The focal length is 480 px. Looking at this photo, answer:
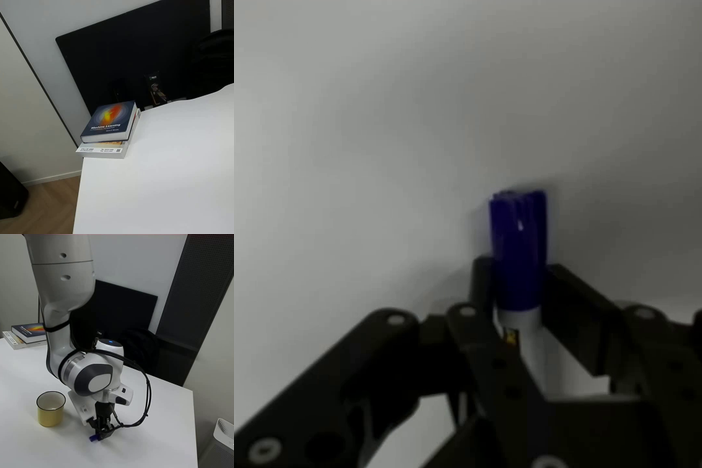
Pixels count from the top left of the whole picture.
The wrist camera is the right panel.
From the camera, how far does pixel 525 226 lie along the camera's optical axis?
0.500 ft

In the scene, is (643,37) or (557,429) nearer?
(557,429)

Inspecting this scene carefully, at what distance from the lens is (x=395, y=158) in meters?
0.159

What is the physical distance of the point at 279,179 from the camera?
16.3 cm

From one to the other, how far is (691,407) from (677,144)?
9.4 cm

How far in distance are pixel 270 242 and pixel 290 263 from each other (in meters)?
0.011

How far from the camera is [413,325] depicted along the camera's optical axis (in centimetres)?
11.8

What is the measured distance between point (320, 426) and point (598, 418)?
52 millimetres

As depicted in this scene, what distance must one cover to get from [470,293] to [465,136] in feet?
0.168

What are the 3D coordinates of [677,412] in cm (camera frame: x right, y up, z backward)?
(3.6, -3.1, -8.5)

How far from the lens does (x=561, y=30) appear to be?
5.70 inches

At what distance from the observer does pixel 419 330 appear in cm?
11.9

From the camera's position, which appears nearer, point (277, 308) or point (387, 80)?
point (387, 80)

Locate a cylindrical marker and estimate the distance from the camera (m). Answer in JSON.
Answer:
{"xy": [519, 249], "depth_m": 0.154}

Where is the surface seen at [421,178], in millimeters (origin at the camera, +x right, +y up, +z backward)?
(-16, 19, -162)

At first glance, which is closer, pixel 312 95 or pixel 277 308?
pixel 312 95

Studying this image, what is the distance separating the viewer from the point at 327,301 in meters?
0.179

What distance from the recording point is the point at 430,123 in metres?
0.155
